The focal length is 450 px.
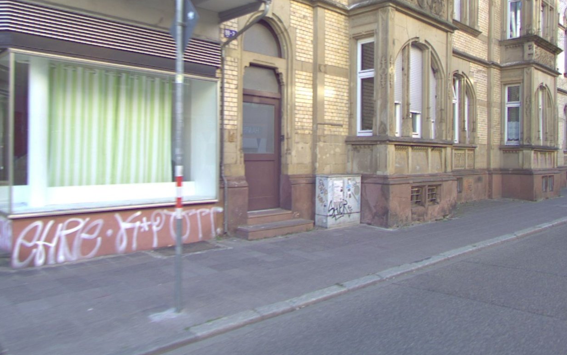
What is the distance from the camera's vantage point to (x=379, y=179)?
9.84 m

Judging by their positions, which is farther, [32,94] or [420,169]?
[420,169]

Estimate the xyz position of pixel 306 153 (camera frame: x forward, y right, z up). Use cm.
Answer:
(959, 45, 48)

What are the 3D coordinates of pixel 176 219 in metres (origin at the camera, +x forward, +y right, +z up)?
(7.07, -1.70, -0.64)

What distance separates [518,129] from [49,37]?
16386 millimetres

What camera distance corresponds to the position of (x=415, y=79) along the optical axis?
11021 millimetres

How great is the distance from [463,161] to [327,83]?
24.6 ft

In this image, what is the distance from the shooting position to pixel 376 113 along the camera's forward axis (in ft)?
32.8

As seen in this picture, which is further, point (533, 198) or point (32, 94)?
point (533, 198)

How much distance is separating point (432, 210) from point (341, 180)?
276 cm

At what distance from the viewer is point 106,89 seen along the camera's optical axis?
22.3 ft

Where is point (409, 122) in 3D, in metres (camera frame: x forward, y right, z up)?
(10.56, 2.78, 1.20)

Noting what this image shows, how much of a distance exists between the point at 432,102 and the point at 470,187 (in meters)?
5.16

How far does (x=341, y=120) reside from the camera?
1022cm

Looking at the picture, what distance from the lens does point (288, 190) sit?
924cm

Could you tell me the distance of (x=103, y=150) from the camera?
6823mm

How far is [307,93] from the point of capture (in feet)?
31.2

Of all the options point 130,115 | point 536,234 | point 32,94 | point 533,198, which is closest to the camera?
point 32,94

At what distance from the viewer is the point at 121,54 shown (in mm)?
6287

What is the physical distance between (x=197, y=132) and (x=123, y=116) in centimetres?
143

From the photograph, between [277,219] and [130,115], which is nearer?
[130,115]

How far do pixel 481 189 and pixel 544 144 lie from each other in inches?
127

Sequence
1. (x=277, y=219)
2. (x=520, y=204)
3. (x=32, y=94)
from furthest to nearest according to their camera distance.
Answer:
(x=520, y=204), (x=277, y=219), (x=32, y=94)
